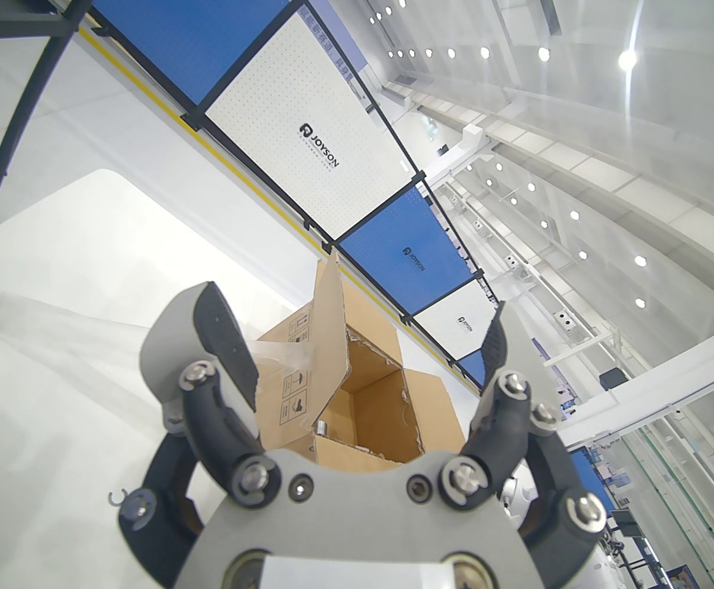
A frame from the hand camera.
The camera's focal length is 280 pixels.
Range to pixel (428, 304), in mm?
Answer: ~3478 millimetres
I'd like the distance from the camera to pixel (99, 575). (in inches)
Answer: ~9.2 inches
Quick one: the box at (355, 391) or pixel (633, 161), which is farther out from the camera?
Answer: Pixel (633, 161)
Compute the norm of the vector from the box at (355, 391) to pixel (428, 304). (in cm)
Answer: ~291.4 centimetres
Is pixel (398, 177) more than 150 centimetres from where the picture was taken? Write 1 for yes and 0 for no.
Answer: 1
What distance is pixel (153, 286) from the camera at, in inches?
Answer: ~17.5 inches
